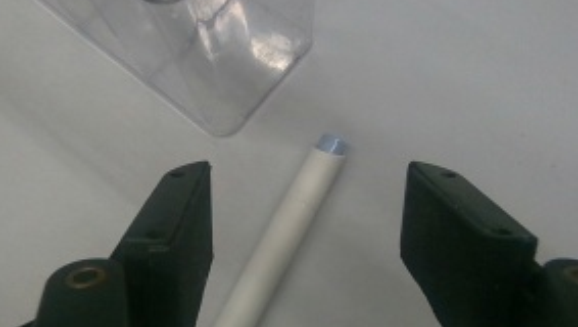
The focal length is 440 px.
Does the pen at 278,254 or the spot at 176,5 sit farther from the camera? The pen.
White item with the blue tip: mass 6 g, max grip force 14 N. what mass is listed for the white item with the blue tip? Its listed mass is 6 g.
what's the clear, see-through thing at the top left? A plastic container
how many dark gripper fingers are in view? Two fingers
Measure how far the spot at 366,317 and the spot at 176,5 are from each other. Answer in cm. 12.0 centimeters.
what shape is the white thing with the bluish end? It's a long, thin, straight cylinder.
